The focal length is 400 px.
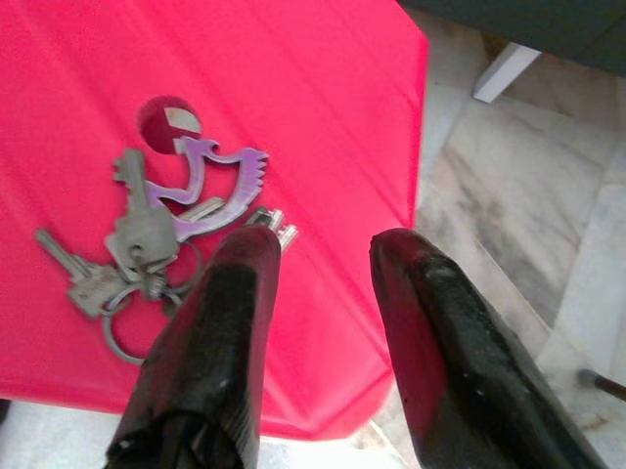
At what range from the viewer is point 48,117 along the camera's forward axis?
0.186 metres

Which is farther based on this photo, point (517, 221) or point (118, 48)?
point (517, 221)

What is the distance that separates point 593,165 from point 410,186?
778mm

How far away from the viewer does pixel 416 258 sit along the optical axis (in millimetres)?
74

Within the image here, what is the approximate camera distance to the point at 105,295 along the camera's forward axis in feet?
0.526

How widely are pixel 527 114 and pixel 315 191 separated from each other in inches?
30.37

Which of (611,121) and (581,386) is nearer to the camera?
(581,386)

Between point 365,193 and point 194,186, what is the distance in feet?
0.279

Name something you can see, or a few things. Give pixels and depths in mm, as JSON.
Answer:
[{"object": "keys", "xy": [156, 245], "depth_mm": 166}]

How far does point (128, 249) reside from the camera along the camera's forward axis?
0.163 metres

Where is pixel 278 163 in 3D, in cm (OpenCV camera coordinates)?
(-1.7, -3.4, 20.0)

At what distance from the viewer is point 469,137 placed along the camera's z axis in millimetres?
758

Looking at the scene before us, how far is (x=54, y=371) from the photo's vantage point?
0.156 metres

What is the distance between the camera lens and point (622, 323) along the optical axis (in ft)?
2.278

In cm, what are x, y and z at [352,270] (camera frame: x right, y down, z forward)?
(2.0, 1.9, 19.1)

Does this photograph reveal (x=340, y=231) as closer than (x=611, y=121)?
Yes

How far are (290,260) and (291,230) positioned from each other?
0.014 m

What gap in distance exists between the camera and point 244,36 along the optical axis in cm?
21.8
